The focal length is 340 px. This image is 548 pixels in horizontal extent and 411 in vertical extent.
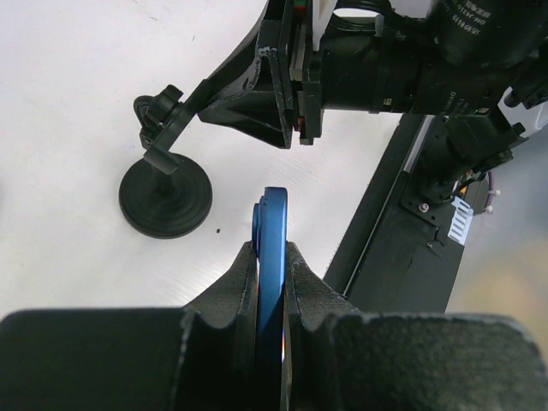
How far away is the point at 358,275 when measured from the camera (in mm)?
441

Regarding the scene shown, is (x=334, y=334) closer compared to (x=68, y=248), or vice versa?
(x=334, y=334)

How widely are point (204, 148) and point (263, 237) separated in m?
0.37

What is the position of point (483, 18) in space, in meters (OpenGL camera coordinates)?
(0.088, 0.082, -0.142)

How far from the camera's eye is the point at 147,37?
1.629 feet

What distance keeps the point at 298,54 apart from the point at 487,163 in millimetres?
356

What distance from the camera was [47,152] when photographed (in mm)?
408

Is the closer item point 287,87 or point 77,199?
point 287,87

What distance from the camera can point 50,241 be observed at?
0.38m

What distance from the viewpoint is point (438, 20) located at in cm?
16.2

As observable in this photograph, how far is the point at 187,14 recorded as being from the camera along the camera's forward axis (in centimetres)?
52.9

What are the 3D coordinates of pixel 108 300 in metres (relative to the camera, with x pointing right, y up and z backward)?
(-0.186, -0.100, -0.369)

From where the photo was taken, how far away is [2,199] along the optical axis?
1.242 feet

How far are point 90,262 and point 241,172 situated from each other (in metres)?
0.21

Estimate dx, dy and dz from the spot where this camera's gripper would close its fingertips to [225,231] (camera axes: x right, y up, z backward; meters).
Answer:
(-0.062, -0.009, -0.277)

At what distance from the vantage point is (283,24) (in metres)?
0.17

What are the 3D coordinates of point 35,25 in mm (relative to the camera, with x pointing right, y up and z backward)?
(-334, 257, -461)

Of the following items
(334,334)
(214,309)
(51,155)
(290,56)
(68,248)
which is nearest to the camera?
(334,334)

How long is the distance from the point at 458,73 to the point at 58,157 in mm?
432

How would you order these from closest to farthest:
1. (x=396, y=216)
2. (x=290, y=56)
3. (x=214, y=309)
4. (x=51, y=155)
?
1. (x=214, y=309)
2. (x=290, y=56)
3. (x=51, y=155)
4. (x=396, y=216)

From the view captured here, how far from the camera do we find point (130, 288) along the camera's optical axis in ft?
1.24

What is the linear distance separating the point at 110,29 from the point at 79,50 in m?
0.06

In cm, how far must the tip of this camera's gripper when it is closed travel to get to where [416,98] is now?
13.0

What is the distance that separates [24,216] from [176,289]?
0.629 feet

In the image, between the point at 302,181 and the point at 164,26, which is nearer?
the point at 302,181

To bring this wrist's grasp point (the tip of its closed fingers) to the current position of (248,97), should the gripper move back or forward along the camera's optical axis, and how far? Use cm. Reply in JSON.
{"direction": "forward", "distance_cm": 8.1}

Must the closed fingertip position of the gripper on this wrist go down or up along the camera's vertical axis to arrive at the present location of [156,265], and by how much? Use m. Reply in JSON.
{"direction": "down", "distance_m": 0.047}
